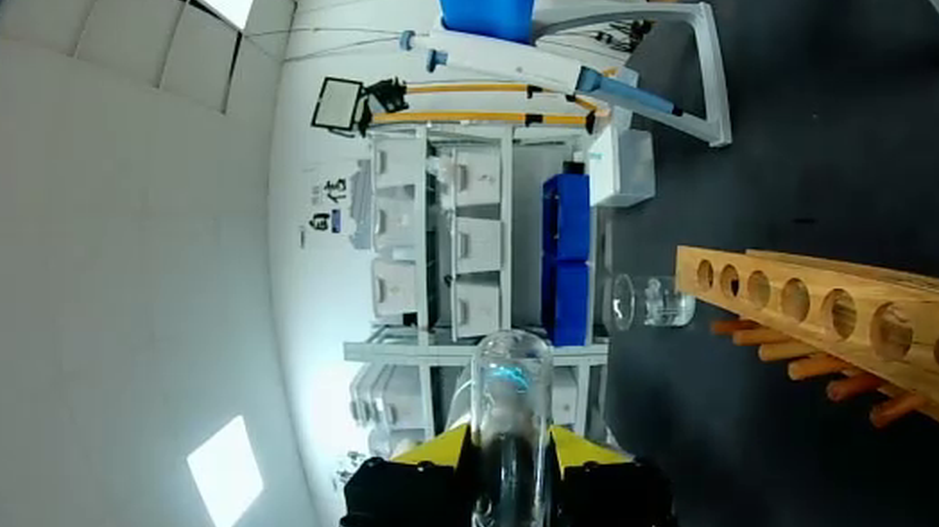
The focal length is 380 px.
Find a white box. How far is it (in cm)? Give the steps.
Pixel: (477, 239)
Edges: (476, 220), (479, 272)
Size in the image = √((479 − 476)² + (272 − 220)²) = 52 px
Real size ≈ 24.3 cm
Distance = focal length × real size / size in the image = 380 × 24.3 / 52 = 177.6 cm
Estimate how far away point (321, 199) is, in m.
2.27
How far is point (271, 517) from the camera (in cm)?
200.9
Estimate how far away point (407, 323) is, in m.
2.17
